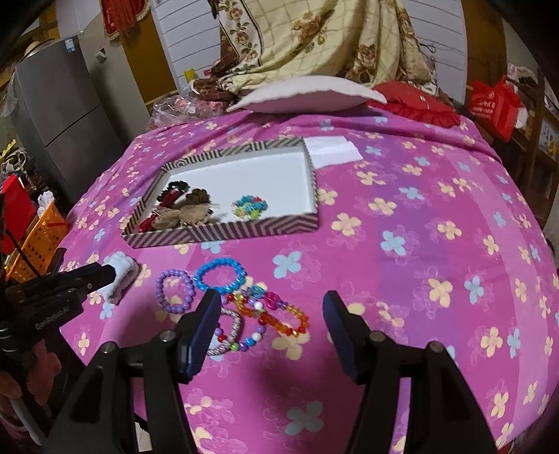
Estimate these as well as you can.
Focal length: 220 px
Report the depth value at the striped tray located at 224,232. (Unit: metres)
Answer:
Roughly 0.293 metres.
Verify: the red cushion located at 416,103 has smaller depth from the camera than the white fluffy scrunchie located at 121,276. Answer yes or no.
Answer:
No
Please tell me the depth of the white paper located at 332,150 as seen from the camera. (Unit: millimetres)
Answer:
402 millimetres.
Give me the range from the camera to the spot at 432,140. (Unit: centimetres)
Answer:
Estimated at 39.7 centimetres.
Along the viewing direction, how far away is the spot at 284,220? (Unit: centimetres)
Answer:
Estimated at 26.9 centimetres.
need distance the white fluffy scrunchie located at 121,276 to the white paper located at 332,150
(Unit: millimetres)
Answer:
~450 millimetres
